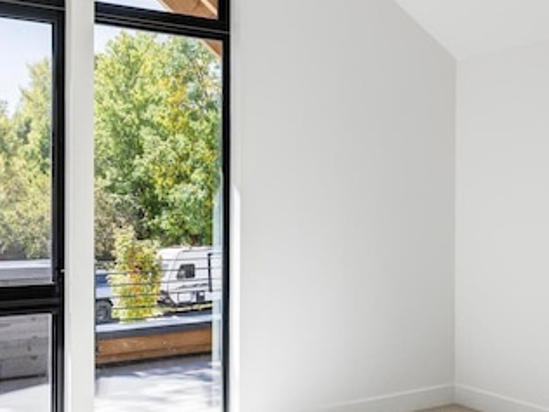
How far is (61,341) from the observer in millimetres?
3740

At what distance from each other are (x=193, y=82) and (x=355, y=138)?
3.33 feet

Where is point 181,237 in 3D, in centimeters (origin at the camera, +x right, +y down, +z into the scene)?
(-49, 17, 414)

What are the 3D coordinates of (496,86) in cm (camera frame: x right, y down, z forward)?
(134, -72, 475)

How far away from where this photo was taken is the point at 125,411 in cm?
404

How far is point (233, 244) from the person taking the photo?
4199 millimetres

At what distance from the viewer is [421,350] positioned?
4.86 meters

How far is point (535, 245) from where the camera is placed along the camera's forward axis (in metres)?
4.49

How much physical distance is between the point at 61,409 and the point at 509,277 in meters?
2.64

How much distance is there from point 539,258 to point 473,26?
1404mm

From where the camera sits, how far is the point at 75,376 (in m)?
3.68

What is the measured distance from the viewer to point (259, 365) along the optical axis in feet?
13.9

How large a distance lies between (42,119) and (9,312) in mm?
913

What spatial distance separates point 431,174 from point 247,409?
188cm

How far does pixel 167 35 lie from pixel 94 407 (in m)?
1.92

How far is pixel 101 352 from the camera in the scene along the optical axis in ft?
12.9

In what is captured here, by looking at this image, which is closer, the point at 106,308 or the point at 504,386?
the point at 106,308

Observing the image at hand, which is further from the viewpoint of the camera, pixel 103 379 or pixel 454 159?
pixel 454 159

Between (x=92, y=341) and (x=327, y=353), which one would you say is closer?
(x=92, y=341)

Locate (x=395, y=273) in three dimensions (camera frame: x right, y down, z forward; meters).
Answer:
(0.73, 0.41, 4.77)

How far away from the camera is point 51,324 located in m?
3.74
